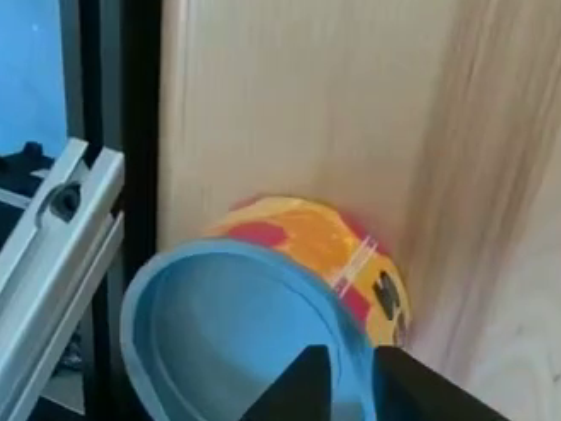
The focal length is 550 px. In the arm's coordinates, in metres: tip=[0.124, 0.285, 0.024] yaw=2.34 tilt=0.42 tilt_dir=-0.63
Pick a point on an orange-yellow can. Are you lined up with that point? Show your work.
Orange-yellow can: at (275, 334)
Where the gripper would land: (366, 356)
Gap right in the image ≈ -0.025 m
Gap up in the image ≈ -0.005 m, after correcting for the viewing angle (in raw pixels, the point is above the landing spot)
Image right, in the arm's axes = (cos(yaw), sin(yaw)) = (cos(2.34), sin(2.34)) = (-0.696, 0.718)
Image up, in the arm's axes = (-sin(yaw), cos(yaw)) = (-0.718, -0.696)
Move = gap right × image right + gap up × image up = -0.025 × (-0.696, 0.718) + (-0.005) × (-0.718, -0.696) = (0.021, -0.014) m
Target = tip + move = (0.124, 0.285) + (0.021, -0.014) = (0.145, 0.271) m
Length of the move = √(0.021² + (-0.014)²) = 0.025 m
Lined up (within 0.02 m)? 0.025 ≥ 0.02, so no
